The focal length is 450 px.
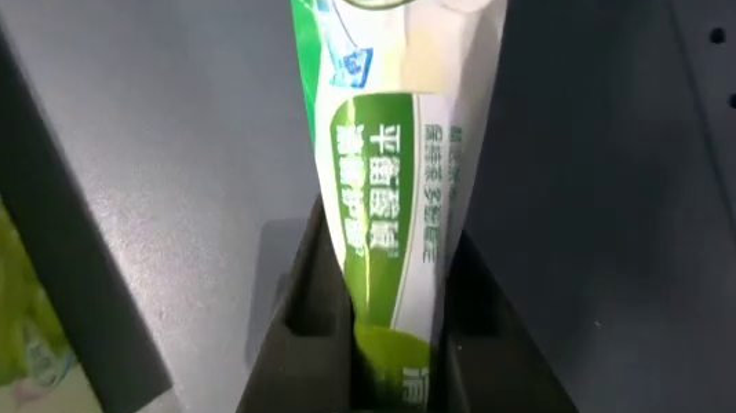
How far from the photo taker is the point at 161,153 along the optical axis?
0.481 feet

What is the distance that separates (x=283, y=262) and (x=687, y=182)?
0.526 ft

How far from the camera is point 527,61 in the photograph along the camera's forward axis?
0.18 metres

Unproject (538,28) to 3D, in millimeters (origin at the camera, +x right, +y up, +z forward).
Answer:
(66, 70, 181)

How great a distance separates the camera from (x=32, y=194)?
13.7 centimetres

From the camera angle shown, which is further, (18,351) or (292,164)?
(292,164)

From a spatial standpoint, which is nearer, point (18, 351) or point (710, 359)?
point (18, 351)

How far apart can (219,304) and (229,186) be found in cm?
3.9

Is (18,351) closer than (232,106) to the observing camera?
Yes

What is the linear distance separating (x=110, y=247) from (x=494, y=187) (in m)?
0.14

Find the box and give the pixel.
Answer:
(393, 145)

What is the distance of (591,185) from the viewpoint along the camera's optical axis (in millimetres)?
181

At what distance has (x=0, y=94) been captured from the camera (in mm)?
137

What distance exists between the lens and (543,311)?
0.18 metres

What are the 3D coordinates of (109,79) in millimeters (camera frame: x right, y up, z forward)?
(-85, 42, 145)

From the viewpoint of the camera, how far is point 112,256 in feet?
0.46

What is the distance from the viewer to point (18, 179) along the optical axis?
0.14m

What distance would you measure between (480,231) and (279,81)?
0.09 meters
